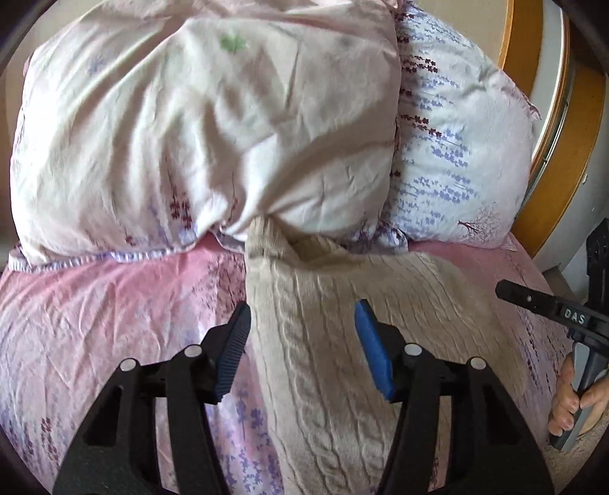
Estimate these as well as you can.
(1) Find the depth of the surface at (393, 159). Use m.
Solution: Estimated at 0.24 m.
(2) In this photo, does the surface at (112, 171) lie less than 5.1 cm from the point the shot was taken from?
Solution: no
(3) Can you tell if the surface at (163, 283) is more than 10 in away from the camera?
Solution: no
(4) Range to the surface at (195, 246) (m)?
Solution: 0.19 m.
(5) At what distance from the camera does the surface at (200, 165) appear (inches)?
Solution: Estimated at 6 in.
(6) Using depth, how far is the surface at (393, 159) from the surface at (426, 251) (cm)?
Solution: 13 cm or so.
